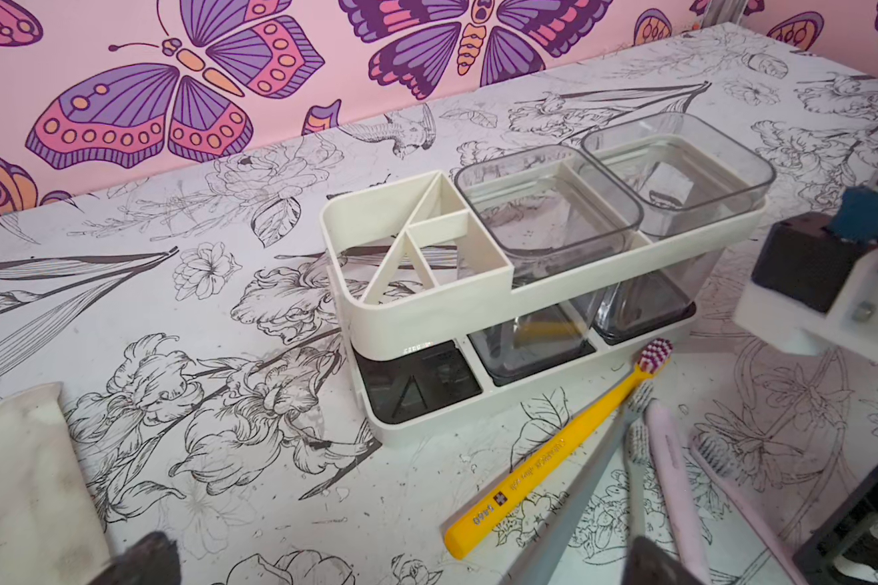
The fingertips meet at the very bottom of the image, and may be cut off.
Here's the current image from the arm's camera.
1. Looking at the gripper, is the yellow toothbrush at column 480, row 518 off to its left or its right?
Right.
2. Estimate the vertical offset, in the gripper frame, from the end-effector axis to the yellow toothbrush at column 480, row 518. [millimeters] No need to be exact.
Down 103 mm.
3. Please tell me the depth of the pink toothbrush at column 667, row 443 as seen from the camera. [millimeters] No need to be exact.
255 mm.
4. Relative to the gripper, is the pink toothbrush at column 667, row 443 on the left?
Nope.
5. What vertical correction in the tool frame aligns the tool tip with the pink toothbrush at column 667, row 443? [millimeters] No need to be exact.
Down 92 mm.
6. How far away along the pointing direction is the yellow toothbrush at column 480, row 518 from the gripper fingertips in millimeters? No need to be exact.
94 mm.
